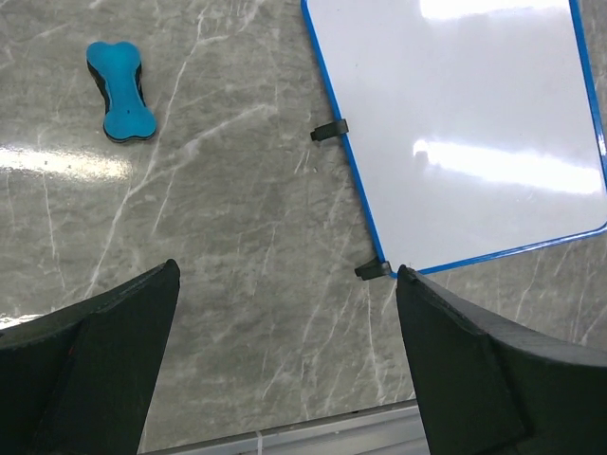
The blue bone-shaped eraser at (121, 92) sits 28.1 cm from the camera.
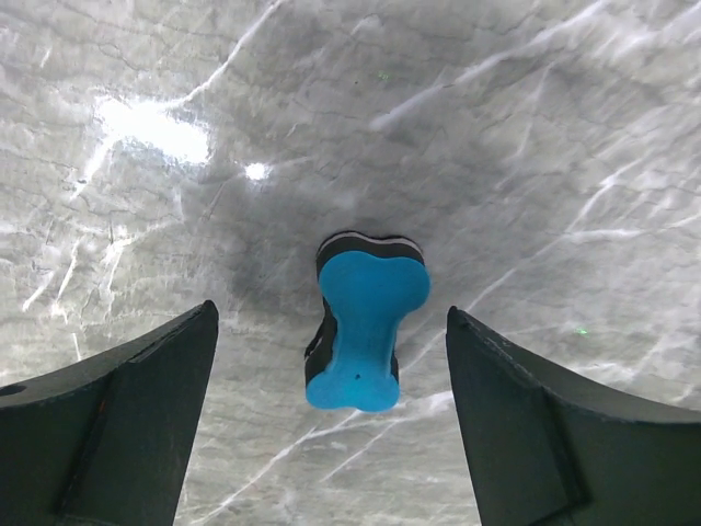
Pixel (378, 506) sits 24.2 cm from the camera.
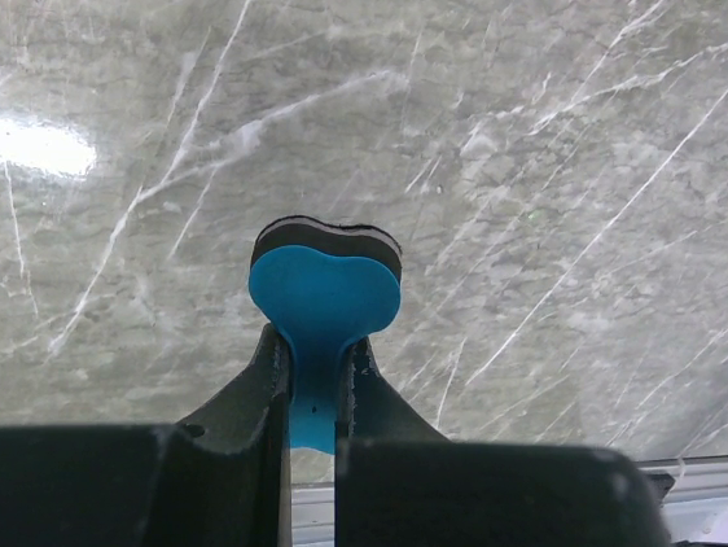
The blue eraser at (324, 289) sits 11.6 cm from the camera.
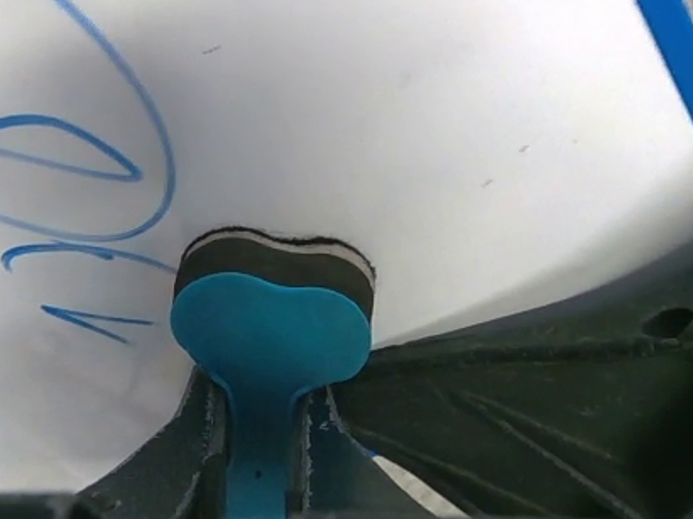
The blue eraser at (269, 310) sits 11.5 cm from the camera.
